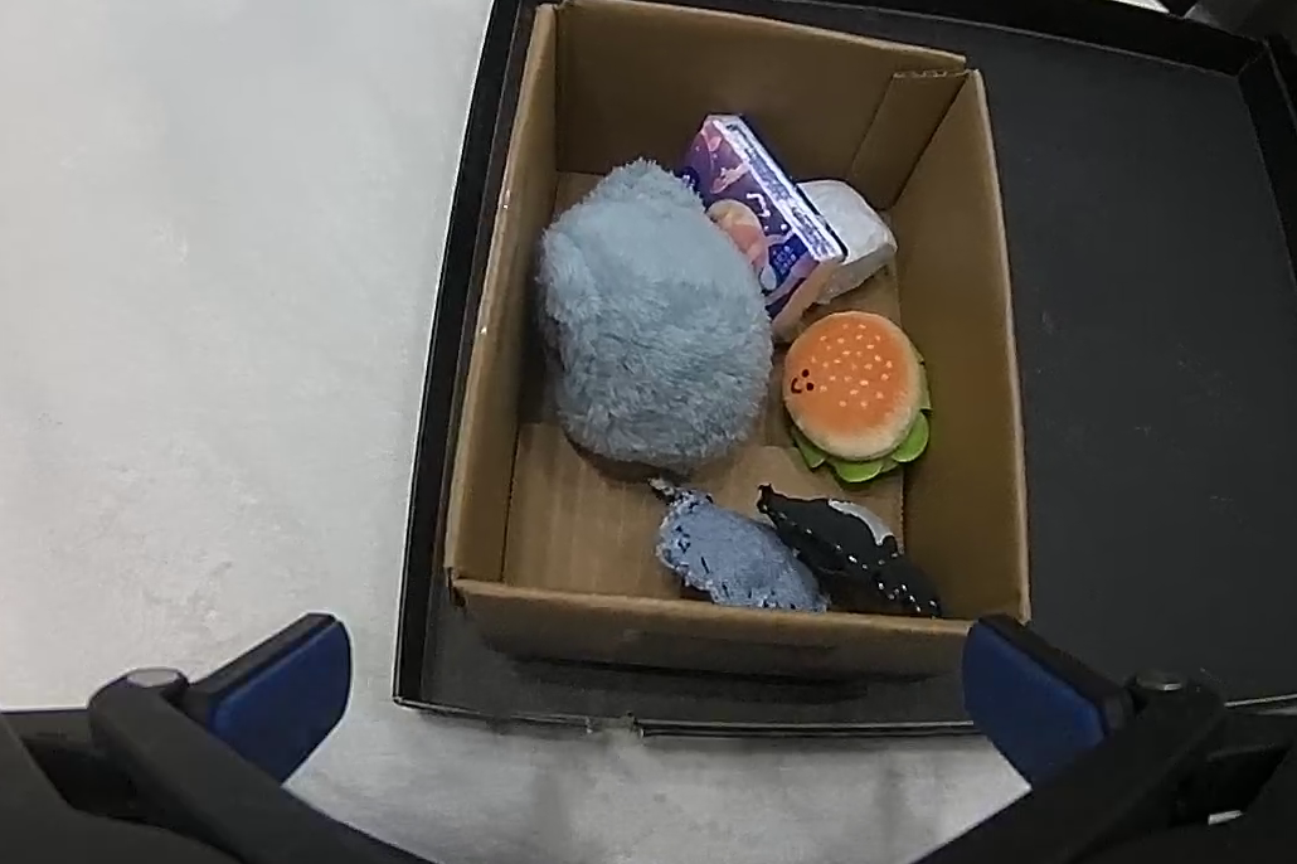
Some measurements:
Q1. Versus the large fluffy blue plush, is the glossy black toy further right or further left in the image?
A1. right

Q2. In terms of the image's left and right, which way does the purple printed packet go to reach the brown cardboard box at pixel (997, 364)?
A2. right

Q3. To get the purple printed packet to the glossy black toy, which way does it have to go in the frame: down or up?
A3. down

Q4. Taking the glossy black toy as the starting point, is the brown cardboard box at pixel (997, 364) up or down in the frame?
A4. up

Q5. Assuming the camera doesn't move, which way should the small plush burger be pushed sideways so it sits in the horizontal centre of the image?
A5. left

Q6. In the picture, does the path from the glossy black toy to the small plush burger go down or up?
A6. up

